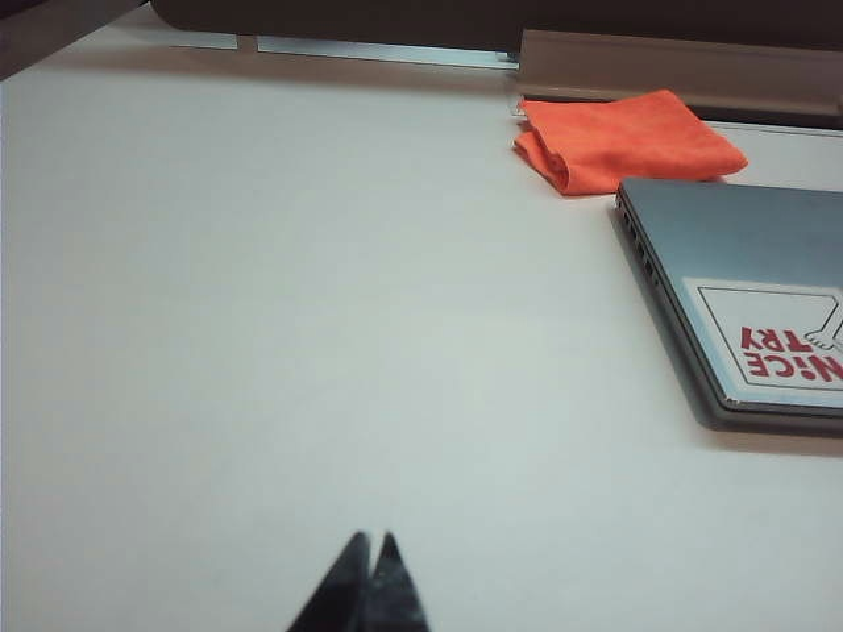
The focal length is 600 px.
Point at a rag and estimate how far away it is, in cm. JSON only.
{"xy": [626, 140], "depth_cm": 52.2}
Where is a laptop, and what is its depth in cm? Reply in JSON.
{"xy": [751, 302], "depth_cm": 32.9}
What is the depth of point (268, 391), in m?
0.284
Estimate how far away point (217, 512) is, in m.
0.232
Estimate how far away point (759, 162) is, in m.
0.539
